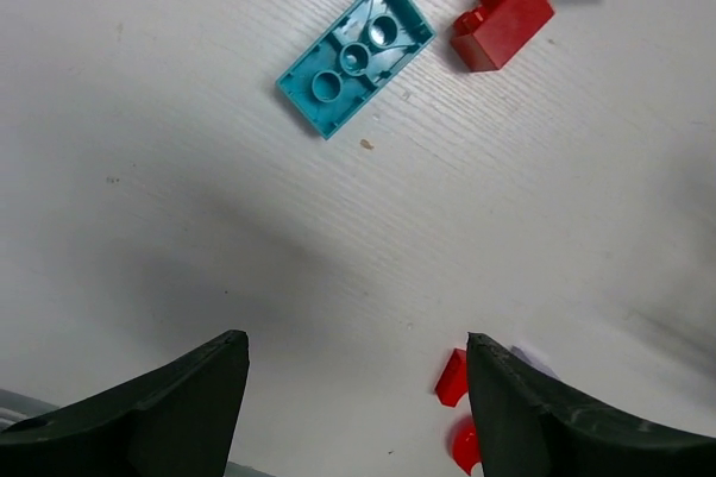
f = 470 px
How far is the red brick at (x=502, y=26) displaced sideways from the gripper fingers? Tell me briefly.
2.3 inches right or so.
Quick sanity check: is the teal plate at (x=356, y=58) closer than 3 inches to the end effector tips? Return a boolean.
False
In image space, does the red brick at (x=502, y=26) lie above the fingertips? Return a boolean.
True.
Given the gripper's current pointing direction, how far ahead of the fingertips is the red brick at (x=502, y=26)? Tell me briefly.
I'd say 4.8 inches.
